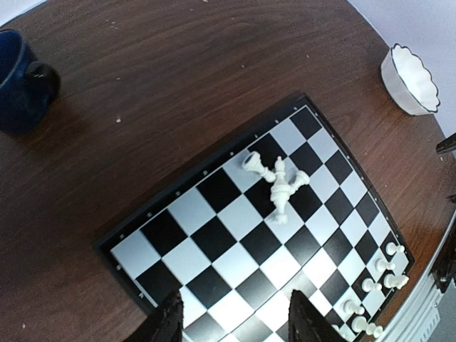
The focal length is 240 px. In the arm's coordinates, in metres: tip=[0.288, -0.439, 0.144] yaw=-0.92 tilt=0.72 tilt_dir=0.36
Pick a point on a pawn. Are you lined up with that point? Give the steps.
Pawn: pixel (392, 249)
Spot straight below the gripper: (205, 269)
Offset right in the image ≈ 0.228 m
Offset up in the image ≈ 0.005 m
Image right, in the arm's axes = (cos(yaw), sin(yaw)) = (cos(-0.92), sin(-0.92)) = (0.606, -0.796)
Image up, in the arm's axes = (-sin(yaw), cos(yaw)) = (0.796, 0.606)
Move = offset right * image right + offset up * image up = 0.228 * (0.606, -0.796) + 0.005 * (0.796, 0.606) = (0.142, -0.178) m
New position = tip + move = (0.288, -0.439) + (0.142, -0.178) = (0.430, -0.617) m
Distance to move = sqrt(0.142^2 + (-0.178)^2) = 0.228 m
Lined up (within 0.02 m)? 0.228 >= 0.02, so no
